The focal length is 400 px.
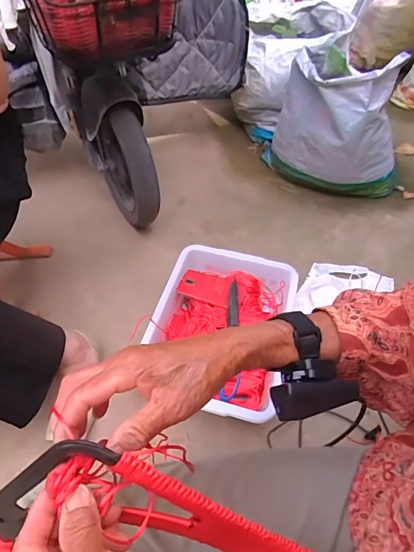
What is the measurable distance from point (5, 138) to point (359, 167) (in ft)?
3.255

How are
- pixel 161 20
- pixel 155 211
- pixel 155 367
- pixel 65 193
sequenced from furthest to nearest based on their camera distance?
pixel 65 193, pixel 155 211, pixel 161 20, pixel 155 367

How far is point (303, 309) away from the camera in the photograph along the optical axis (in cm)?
106.0

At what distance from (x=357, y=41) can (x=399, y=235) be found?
1249 millimetres

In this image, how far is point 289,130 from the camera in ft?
4.167

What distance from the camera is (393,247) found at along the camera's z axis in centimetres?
121.5

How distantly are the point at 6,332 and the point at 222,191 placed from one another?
89.1 centimetres

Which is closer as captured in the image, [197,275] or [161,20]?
[161,20]

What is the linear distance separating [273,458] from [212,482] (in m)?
0.077

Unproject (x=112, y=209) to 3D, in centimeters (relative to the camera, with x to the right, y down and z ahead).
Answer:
(-30.2, -21.3, 126.9)

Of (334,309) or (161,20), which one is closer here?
(334,309)

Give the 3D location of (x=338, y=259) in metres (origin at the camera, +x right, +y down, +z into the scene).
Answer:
(0.399, -0.050, 1.205)

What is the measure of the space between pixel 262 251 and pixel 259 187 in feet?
0.935

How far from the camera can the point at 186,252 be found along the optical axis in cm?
106.4

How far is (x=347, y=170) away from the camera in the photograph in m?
1.241

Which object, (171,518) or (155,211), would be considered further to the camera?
(155,211)

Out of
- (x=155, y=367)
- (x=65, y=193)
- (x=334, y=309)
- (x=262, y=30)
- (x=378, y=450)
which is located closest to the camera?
(x=155, y=367)

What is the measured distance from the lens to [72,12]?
72.9cm

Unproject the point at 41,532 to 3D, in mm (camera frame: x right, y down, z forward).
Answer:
(-103, 159, 244)

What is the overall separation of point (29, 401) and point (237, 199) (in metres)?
0.922

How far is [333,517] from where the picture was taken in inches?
15.69

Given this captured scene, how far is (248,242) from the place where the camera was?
1.235 m

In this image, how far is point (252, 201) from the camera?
1.360m
